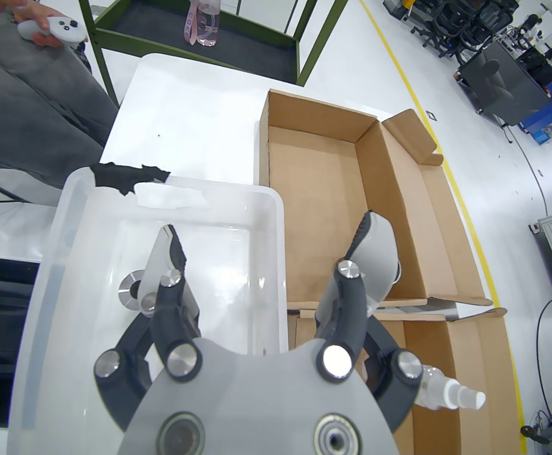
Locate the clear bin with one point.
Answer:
(278,257)

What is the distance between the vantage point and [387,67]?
79.88 inches

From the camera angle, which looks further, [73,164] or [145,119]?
[73,164]

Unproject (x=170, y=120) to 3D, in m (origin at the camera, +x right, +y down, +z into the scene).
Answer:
(-0.161, -0.162, 0.336)

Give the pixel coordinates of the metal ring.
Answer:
(127, 288)

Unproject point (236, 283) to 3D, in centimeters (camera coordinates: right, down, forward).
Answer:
(-4.1, 8.4, 26.9)

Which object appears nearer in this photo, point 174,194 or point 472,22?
point 174,194

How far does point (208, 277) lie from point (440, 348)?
31.6 cm

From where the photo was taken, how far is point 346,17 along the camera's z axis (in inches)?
91.03

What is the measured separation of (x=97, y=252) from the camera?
9.44 inches

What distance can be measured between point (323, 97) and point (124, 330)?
1.784 ft

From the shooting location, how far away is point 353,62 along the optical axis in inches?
73.47

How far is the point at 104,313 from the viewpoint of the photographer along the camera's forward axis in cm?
22.1

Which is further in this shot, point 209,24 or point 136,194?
point 209,24

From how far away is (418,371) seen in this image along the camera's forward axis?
6.6 cm

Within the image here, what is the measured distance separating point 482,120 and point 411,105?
1314 mm

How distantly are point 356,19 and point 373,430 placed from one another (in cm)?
363.6

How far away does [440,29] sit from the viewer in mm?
2556

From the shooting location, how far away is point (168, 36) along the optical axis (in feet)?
2.178
